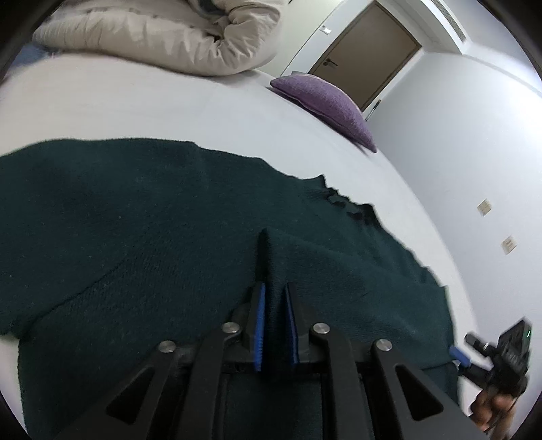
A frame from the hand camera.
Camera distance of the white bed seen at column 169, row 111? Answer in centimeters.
18.8
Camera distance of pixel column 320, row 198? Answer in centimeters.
21.8
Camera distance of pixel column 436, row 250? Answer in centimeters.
45.5
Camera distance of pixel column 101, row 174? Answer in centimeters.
9.8
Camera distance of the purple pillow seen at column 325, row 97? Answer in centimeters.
54.6
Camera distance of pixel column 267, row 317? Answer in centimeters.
10.8
